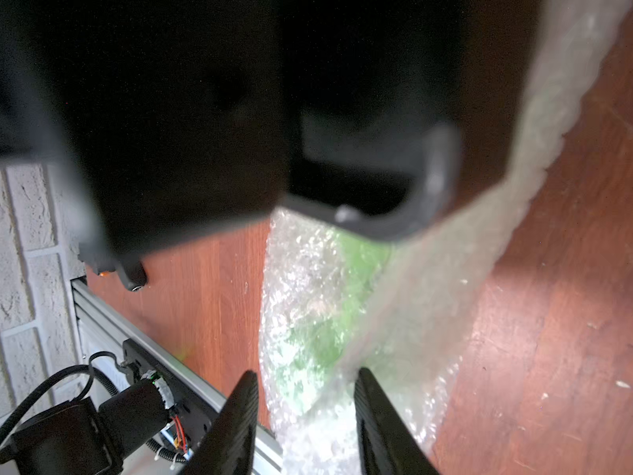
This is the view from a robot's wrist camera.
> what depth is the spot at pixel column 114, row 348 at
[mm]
Approximately 420 millimeters.
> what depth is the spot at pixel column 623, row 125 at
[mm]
Approximately 101 millimeters.
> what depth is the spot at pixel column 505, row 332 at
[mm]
Approximately 134 millimeters.
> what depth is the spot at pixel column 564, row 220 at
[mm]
Approximately 114 millimeters.
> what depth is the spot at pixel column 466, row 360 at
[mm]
Approximately 146 millimeters.
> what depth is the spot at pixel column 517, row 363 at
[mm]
Approximately 134 millimeters.
